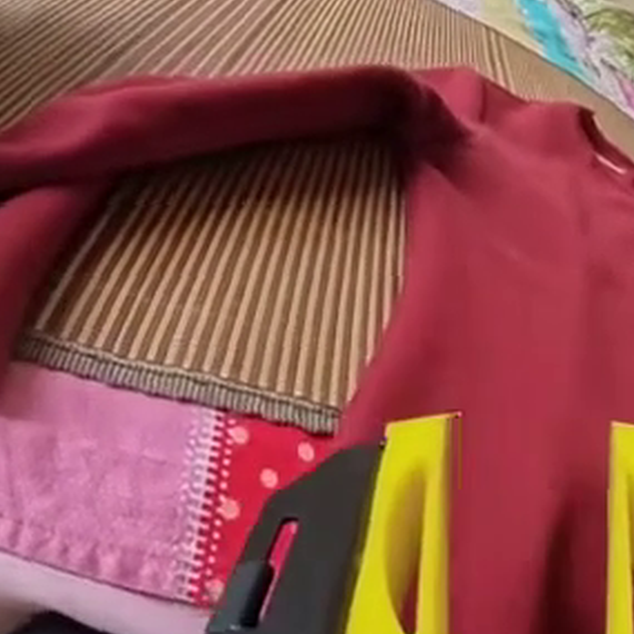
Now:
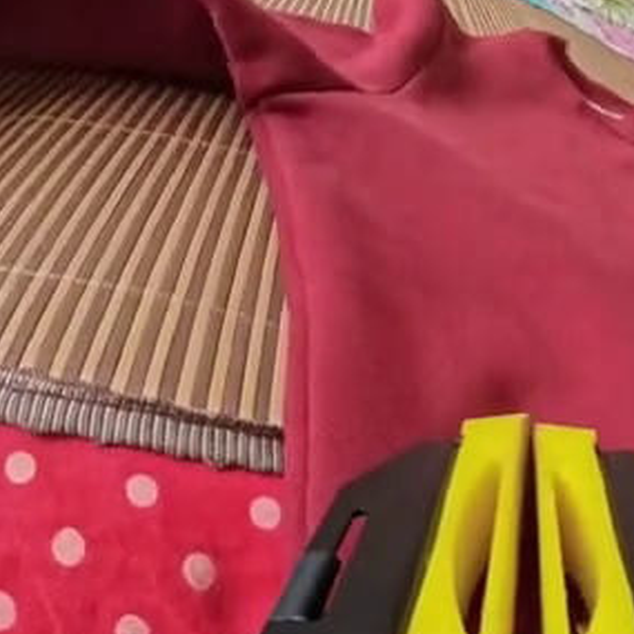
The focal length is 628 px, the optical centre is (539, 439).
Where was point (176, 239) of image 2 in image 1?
[358, 317]
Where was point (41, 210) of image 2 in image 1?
[270, 286]
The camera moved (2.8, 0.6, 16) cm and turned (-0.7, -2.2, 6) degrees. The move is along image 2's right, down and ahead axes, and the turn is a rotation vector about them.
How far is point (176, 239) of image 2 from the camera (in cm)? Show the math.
In image 1: (358, 317)
Lens distortion: too large to triangulate
Depth by eye ≈ 19.2 cm
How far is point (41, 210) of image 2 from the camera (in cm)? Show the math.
In image 1: (270, 286)
Lens distortion: too large to triangulate
Depth by eye ≈ 17.0 cm
